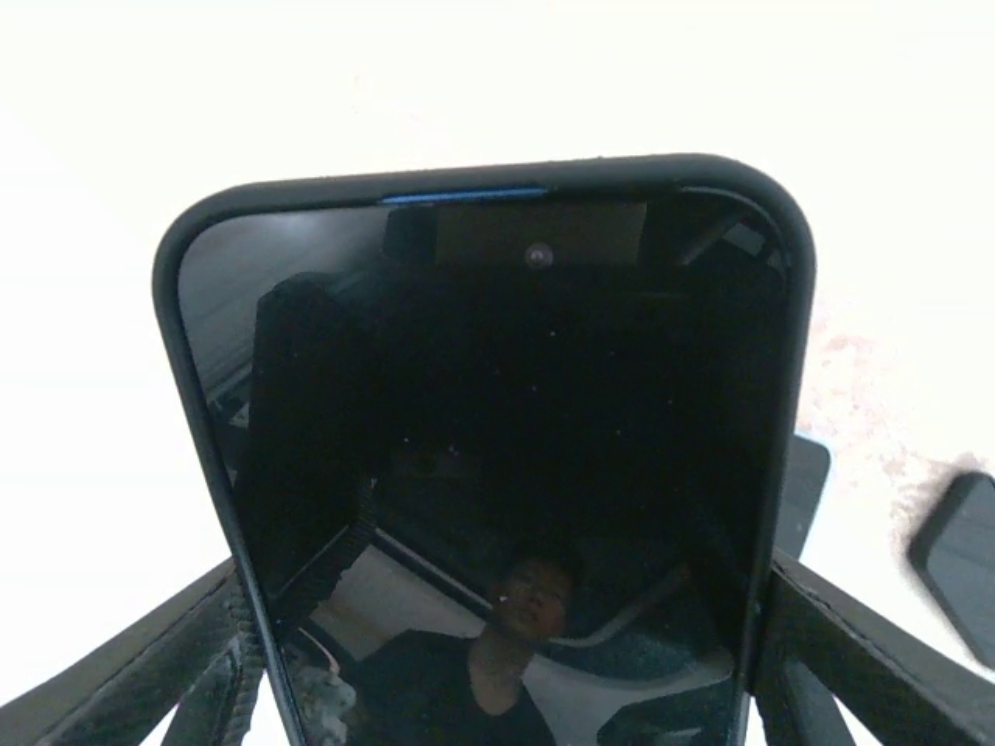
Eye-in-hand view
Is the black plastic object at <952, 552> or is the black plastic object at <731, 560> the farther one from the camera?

The black plastic object at <952, 552>

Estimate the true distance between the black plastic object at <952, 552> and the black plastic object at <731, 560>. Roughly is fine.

381 mm

